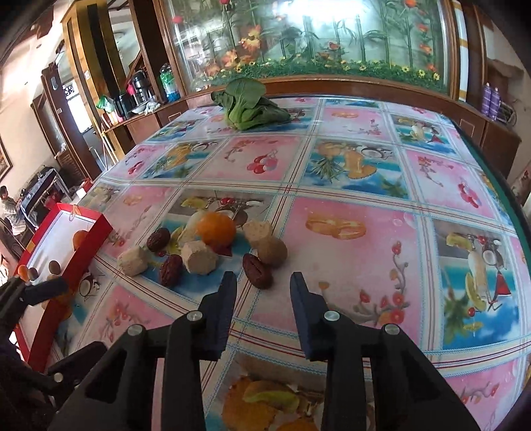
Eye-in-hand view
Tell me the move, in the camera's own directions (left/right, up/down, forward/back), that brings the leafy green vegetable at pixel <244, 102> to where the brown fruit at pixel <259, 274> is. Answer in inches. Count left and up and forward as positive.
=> -1.2, -10.2, -7.4
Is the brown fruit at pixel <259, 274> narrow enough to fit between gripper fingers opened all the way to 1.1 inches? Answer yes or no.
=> yes
